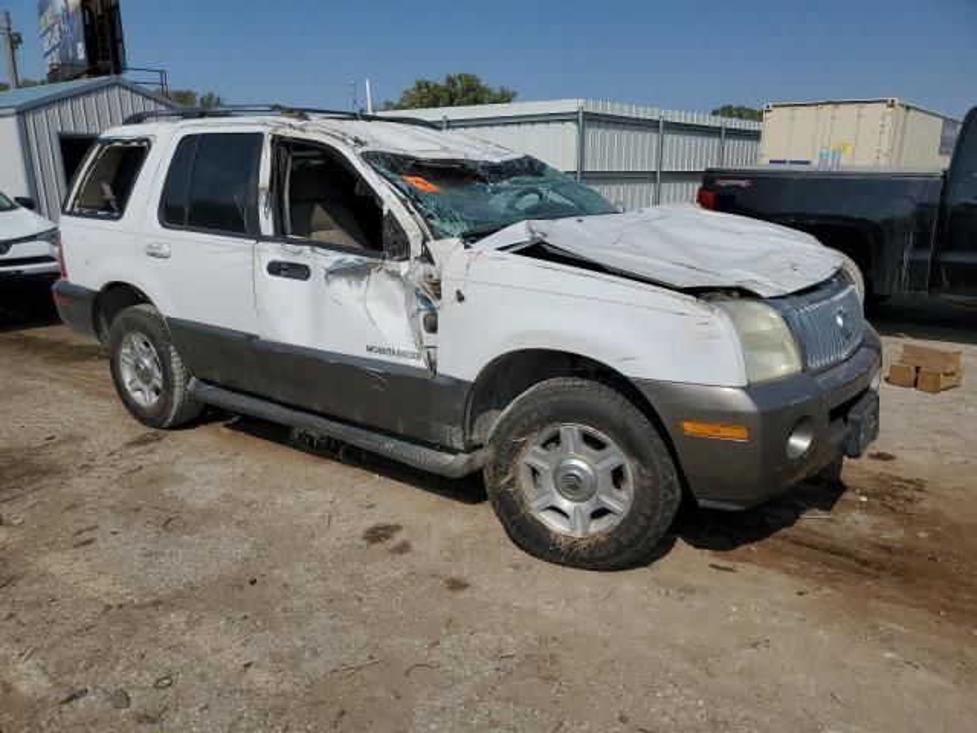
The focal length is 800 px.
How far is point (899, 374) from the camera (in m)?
6.109
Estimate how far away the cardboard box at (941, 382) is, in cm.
597.3
